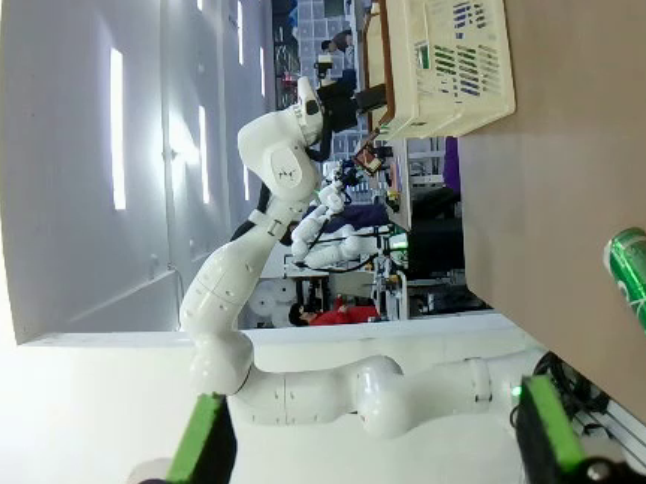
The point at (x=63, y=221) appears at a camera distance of 2.5 m.
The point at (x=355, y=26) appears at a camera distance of 5.8 m.
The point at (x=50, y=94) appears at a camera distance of 2.3 m.
